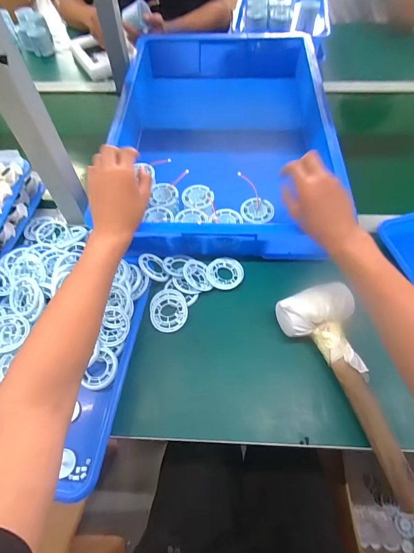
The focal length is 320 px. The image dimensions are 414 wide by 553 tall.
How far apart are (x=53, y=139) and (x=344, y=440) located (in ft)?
1.897

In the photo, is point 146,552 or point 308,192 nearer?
point 308,192

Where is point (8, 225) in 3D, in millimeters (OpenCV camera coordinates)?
(-342, -88, 545)

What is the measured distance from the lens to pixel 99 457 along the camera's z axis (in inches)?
15.03

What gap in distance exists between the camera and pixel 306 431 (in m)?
0.413

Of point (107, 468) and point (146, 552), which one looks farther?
point (107, 468)

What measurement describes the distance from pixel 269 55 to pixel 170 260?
0.615 m

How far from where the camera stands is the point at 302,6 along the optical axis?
822 millimetres

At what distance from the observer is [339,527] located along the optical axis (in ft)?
1.938

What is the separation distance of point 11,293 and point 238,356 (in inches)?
13.88

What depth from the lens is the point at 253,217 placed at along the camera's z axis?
527 millimetres

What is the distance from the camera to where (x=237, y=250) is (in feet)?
1.803

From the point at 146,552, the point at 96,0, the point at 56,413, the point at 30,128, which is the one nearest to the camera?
the point at 56,413

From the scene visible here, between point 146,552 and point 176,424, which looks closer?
point 176,424

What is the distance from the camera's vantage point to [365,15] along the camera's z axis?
3.389 ft

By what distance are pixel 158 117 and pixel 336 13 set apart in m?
0.829

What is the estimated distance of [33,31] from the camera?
0.910 m

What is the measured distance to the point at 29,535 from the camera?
220 mm

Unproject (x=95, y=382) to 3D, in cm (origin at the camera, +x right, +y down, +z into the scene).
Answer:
(-15.5, 14.8, 44.1)

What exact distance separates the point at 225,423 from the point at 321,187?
342 millimetres

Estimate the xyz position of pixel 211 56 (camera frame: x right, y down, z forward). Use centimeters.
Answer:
(1.1, -55.9, 80.5)

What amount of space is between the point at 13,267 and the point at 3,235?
88 mm

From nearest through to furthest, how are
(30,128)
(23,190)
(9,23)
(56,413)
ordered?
(56,413) → (30,128) → (23,190) → (9,23)
